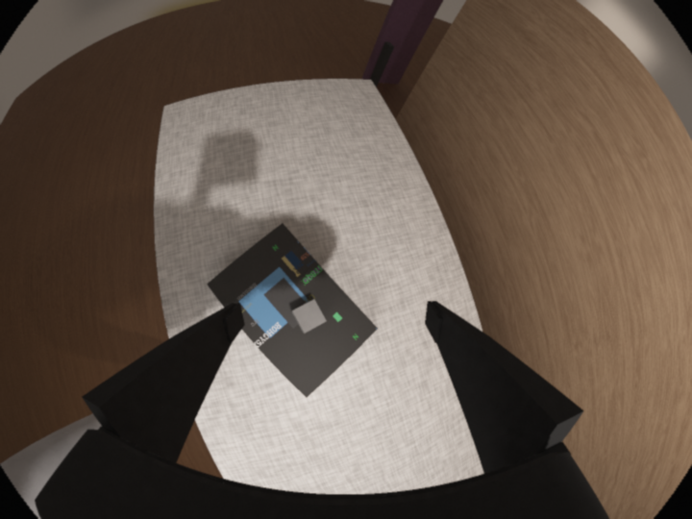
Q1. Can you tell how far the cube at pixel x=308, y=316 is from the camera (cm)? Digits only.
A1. 31.9

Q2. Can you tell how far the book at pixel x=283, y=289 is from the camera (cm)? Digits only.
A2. 35.3

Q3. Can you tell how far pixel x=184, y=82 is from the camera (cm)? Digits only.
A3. 138.3

